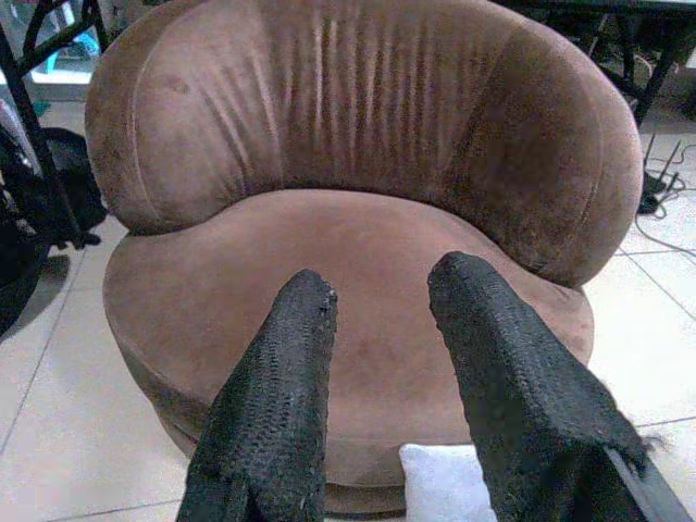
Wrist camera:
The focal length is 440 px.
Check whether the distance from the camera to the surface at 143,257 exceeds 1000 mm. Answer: no
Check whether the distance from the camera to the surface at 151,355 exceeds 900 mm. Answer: no
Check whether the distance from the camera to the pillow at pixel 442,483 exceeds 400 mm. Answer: yes
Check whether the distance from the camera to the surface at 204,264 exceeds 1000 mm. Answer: no
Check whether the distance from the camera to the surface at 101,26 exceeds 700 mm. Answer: yes
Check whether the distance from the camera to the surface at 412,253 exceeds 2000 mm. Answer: no
